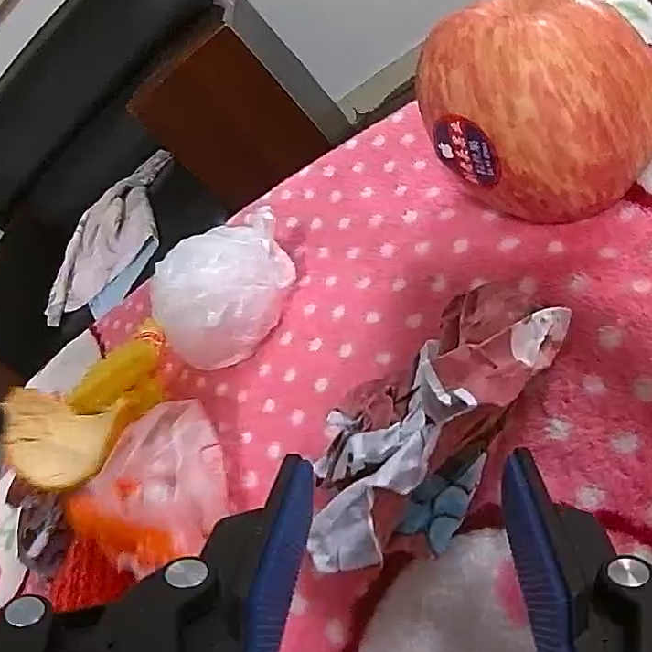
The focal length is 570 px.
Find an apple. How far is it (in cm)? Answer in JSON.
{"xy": [541, 104], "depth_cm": 14.6}
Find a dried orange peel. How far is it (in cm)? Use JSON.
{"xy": [51, 441], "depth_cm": 19.7}
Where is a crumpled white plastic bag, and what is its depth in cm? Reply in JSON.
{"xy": [219, 294], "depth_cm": 21.8}
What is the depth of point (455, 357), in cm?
13.7
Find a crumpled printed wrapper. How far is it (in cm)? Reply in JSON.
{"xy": [440, 396], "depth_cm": 12.9}
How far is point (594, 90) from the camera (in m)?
0.145
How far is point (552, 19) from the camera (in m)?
0.145
